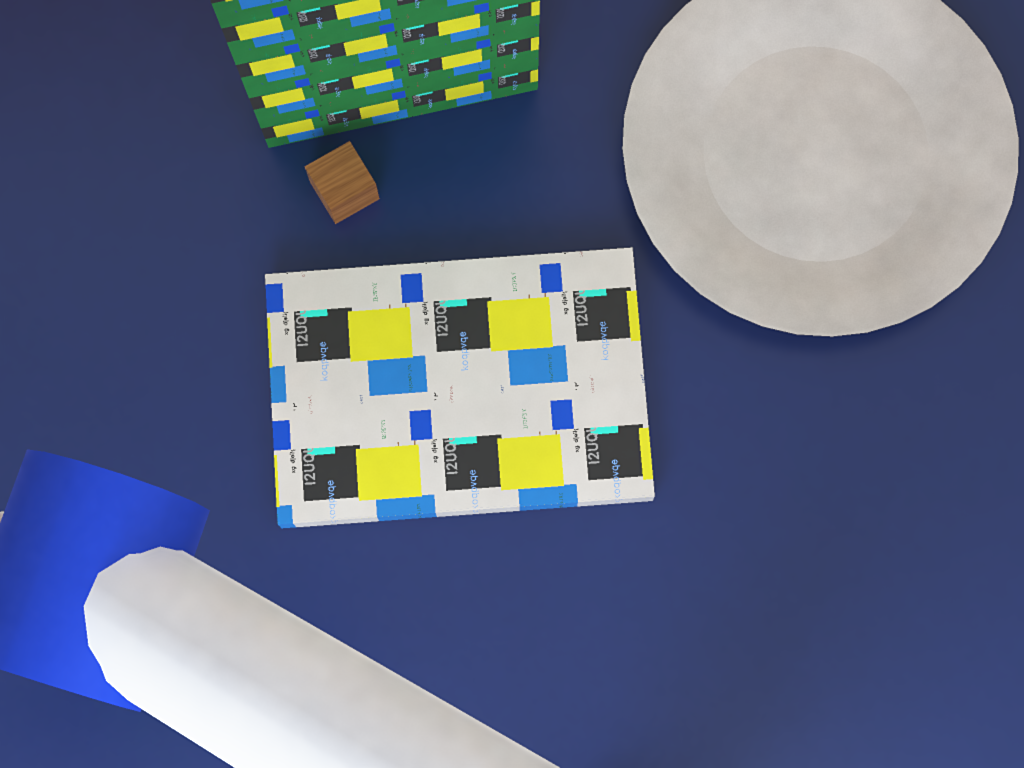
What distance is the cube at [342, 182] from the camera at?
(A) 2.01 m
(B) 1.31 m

B

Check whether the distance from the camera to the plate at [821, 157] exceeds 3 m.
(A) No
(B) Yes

A

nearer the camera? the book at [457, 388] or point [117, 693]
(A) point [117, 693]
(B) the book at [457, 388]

A

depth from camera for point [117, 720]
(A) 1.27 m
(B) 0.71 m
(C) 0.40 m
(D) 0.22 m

A

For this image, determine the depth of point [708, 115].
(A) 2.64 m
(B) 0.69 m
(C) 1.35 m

C

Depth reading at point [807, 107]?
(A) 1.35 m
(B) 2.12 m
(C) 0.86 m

A

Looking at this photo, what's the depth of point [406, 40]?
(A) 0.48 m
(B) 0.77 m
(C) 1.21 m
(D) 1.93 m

C

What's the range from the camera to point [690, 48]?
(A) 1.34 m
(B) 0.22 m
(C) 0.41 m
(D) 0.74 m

A

